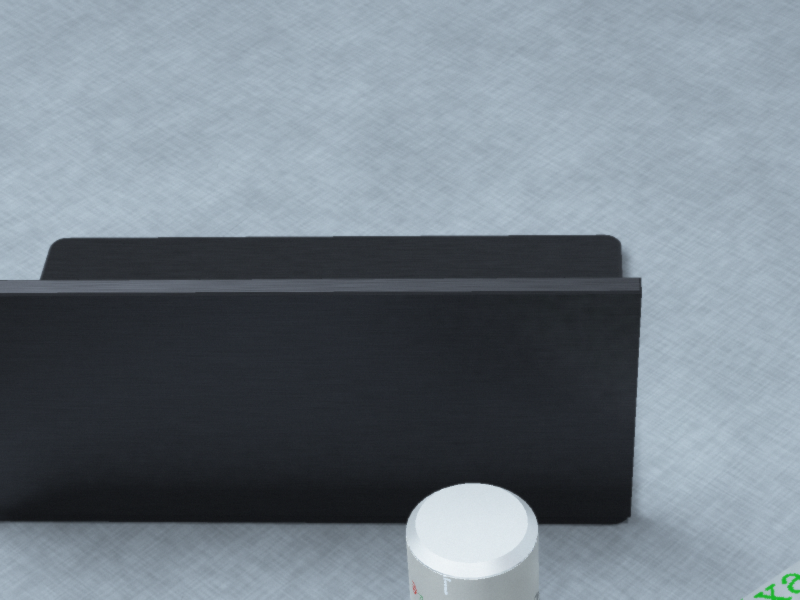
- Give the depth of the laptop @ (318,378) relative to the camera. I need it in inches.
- 36.3 inches
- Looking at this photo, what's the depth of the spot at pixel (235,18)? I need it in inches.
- 55.9 inches
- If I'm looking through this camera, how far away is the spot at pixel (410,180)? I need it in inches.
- 49.8 inches
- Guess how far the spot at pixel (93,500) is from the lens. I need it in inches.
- 40.6 inches
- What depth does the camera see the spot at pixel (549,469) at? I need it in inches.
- 38.8 inches
